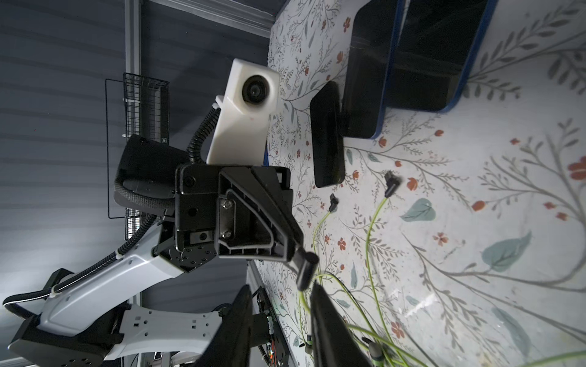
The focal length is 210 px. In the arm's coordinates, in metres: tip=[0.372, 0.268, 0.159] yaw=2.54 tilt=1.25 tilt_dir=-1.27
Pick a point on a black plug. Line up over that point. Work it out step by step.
Black plug: at (306, 265)
Where the gripper would land: (470, 269)
Gap right in the picture ≈ 0.006 m (measured parallel to the ground, though from here the point appears left of the landing spot)
Gap up in the picture ≈ 0.015 m
Picture right, in the arm's axes = (cos(yaw), sin(yaw)) = (cos(2.54), sin(2.54)) = (-0.824, 0.566)
Picture up, in the arm's axes = (-sin(yaw), cos(yaw)) = (-0.566, -0.824)
Move = gap right * picture right + gap up * picture up = 0.006 * (-0.824, 0.566) + 0.015 * (-0.566, -0.824) = (-0.013, -0.009) m
Target = tip + move = (0.372, 0.268) + (-0.013, -0.009) = (0.359, 0.259) m
Distance to move = sqrt((-0.013)^2 + (-0.009)^2) = 0.016 m
Lined up already (within 0.02 m)? 0.016 < 0.02, so yes
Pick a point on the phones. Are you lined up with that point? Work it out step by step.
Phones: at (328, 136)
Where the gripper would land: (470, 269)
Gap right in the picture ≈ -0.153 m
Gap up in the picture ≈ 0.147 m
Picture right, in the arm's axes = (cos(yaw), sin(yaw)) = (cos(2.54), sin(2.54)) = (-0.824, 0.566)
Picture up, in the arm's axes = (-sin(yaw), cos(yaw)) = (-0.566, -0.824)
Move = gap right * picture right + gap up * picture up = -0.153 * (-0.824, 0.566) + 0.147 * (-0.566, -0.824) = (0.043, -0.208) m
Target = tip + move = (0.372, 0.268) + (0.043, -0.208) = (0.415, 0.060) m
Distance to move = sqrt(0.043^2 + (-0.208)^2) = 0.212 m
Lined up (within 0.02 m)? 0.212 >= 0.02, so no
